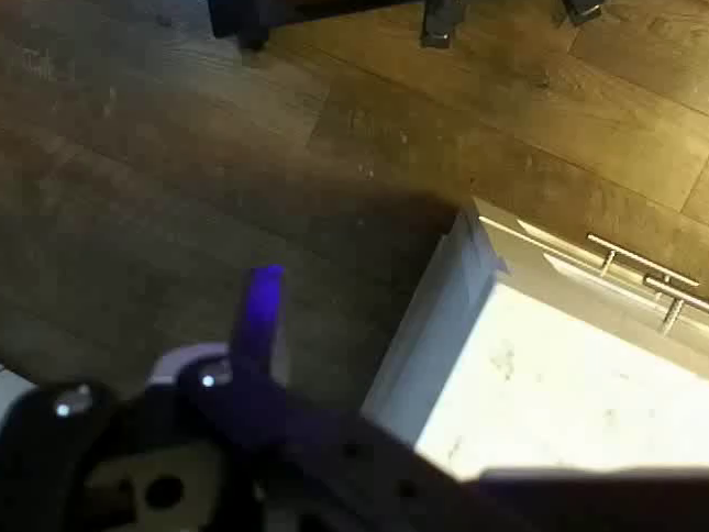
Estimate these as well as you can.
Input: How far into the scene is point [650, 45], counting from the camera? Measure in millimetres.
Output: 1224 mm, roughly.
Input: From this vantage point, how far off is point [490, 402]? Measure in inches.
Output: It's about 16.8 in away.
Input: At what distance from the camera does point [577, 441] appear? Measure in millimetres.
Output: Estimated at 424 mm.
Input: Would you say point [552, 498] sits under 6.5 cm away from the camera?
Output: No.
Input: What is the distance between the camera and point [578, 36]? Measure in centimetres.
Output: The camera is 123.5 cm from point [578, 36].
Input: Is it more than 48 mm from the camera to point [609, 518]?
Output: Yes.
